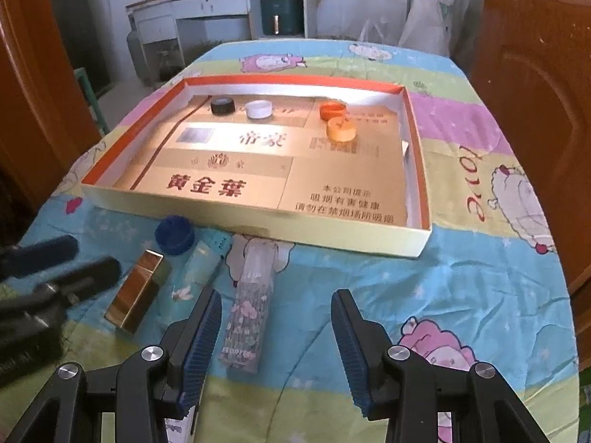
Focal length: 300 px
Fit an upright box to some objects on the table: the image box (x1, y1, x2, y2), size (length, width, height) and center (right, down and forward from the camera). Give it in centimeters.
- shallow cardboard box: [82, 74, 431, 257], [31.4, 23.9, 3.1], [-3.5, -8.8, 28.5] cm

